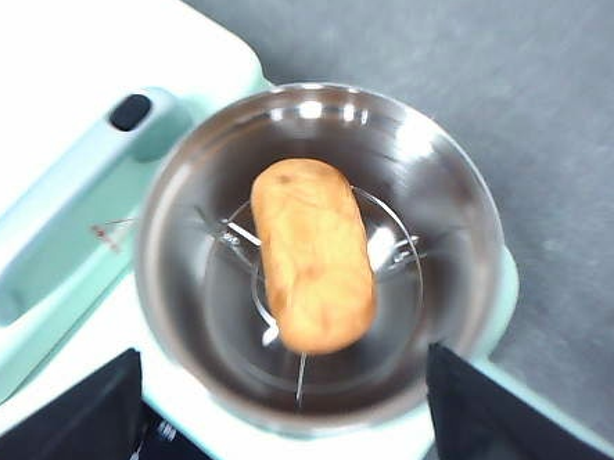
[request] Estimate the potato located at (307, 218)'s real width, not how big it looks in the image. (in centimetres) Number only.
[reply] 5
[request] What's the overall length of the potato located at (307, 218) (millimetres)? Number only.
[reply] 88
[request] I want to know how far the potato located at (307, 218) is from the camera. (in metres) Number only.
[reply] 0.27
